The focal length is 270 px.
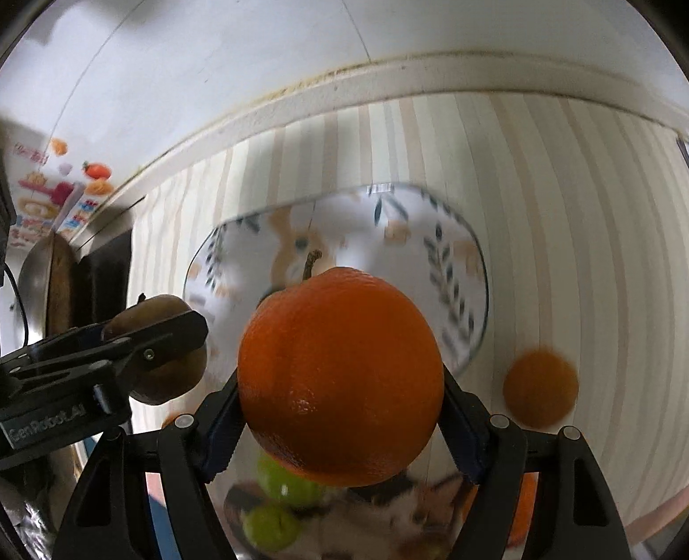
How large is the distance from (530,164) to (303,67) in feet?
0.747

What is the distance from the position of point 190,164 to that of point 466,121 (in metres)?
0.357

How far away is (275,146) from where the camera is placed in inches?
10.89

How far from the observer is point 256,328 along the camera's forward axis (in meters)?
0.089

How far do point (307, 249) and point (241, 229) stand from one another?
7.1 cm

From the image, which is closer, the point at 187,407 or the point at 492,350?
the point at 492,350

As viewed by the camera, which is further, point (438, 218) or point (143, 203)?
point (143, 203)

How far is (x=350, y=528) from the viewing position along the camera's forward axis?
17.6cm

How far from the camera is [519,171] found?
184mm

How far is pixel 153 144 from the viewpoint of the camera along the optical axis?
10.90 inches

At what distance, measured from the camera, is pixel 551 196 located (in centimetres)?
17.2

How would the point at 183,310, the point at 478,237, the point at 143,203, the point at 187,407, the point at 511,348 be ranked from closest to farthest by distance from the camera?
the point at 183,310 → the point at 511,348 → the point at 478,237 → the point at 187,407 → the point at 143,203

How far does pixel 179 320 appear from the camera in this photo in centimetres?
12.3

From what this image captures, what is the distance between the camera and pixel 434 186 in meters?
0.208

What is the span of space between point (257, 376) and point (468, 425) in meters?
0.069

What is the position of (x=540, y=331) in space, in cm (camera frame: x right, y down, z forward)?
(14.5, 3.6, 16.1)

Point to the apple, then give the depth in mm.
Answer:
(172,380), 121 mm

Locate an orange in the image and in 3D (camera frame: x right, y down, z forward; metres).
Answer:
(341, 374), at (-0.001, 0.026, 0.074)

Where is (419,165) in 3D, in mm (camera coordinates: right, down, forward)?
(64, -99, 216)
